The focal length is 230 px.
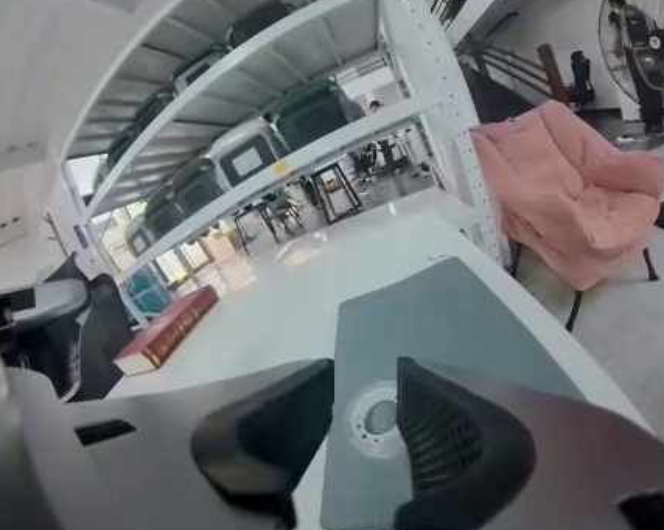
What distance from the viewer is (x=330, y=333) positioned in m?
0.286

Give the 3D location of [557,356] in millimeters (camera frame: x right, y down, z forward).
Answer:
(147, 66, 112)

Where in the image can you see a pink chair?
(569,193)

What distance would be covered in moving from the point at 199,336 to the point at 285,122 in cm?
80.8

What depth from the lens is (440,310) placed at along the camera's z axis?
8.15 inches

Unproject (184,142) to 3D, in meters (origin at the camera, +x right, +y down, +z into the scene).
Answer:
(-0.856, -0.668, 1.139)

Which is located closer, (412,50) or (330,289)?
(330,289)

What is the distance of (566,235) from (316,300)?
33.61 inches

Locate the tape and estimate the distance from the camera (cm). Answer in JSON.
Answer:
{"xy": [370, 418], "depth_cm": 15.2}

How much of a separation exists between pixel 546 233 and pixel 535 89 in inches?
187.46

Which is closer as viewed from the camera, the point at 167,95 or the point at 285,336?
the point at 285,336

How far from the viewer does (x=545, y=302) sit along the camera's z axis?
93.5cm

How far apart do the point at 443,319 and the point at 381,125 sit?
0.688 meters

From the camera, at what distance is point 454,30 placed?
3.245 m

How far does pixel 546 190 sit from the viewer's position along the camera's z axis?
2.097 feet

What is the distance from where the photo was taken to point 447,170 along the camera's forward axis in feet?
3.814

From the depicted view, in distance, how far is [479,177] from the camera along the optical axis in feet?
2.217

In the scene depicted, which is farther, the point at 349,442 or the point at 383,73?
the point at 383,73

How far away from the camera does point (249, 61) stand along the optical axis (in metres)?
0.707
